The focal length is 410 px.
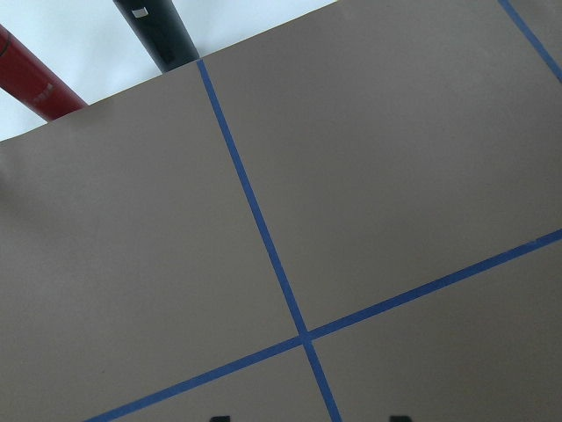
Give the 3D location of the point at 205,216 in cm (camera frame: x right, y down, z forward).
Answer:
(-9.3, 0.4, 50.3)

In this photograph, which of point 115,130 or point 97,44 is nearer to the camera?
point 115,130

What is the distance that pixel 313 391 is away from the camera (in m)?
0.428

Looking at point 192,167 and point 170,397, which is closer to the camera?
point 170,397

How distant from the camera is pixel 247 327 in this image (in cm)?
45.7

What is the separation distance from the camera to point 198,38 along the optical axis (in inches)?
25.39

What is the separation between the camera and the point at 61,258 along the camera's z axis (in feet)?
1.691

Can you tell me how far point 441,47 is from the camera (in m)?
0.525

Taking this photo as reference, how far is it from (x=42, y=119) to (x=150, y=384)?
449 mm

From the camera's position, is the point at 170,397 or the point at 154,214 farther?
the point at 154,214

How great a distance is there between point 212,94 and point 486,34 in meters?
0.364

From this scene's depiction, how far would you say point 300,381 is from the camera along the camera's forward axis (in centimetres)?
43.2

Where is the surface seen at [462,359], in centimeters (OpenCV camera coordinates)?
(18.4, 14.8, 41.6)

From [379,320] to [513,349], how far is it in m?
0.133

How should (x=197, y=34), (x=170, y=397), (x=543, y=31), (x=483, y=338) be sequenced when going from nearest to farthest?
(x=483, y=338) < (x=170, y=397) < (x=543, y=31) < (x=197, y=34)

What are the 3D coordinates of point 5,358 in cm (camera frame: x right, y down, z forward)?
(-33.1, 17.4, 48.8)

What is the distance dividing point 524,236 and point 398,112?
20.2cm

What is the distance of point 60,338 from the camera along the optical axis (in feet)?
1.592

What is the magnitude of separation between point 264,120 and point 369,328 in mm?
286

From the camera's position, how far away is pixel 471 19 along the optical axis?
1.737 feet

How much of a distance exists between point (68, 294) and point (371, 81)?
0.463 m

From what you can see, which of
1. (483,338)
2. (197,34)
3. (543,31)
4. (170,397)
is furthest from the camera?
(197,34)

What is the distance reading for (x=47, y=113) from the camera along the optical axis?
2.014 ft
